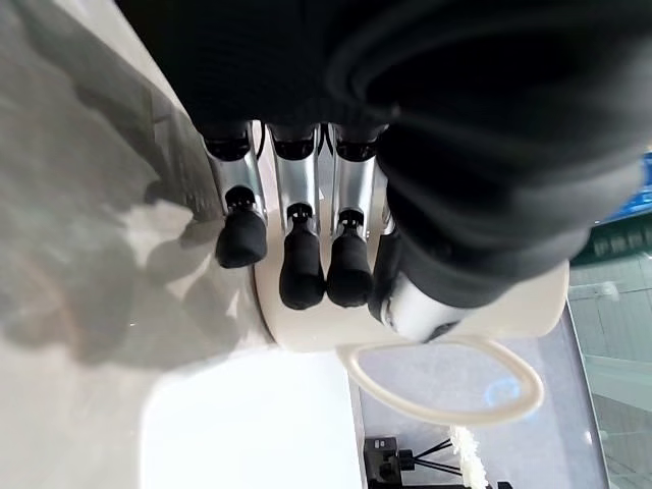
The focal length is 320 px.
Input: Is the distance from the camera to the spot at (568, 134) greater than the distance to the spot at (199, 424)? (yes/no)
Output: no
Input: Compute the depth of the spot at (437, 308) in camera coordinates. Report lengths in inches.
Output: 3.9
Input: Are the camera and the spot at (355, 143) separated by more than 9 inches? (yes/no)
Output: no
